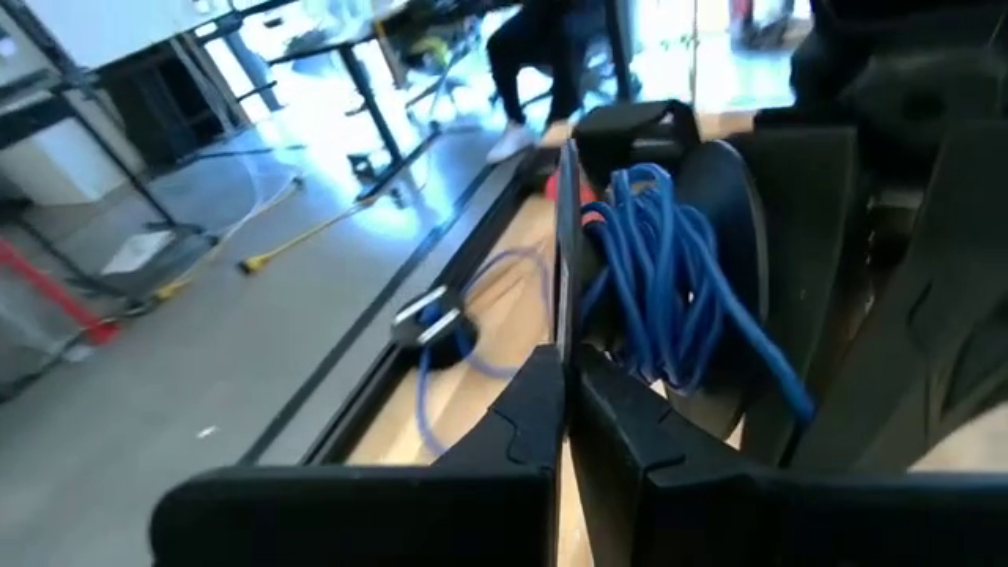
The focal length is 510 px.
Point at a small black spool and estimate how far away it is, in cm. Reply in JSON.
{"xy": [418, 336], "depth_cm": 41.6}
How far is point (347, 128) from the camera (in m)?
4.038
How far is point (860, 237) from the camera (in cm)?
10.9
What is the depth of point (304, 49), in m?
2.402
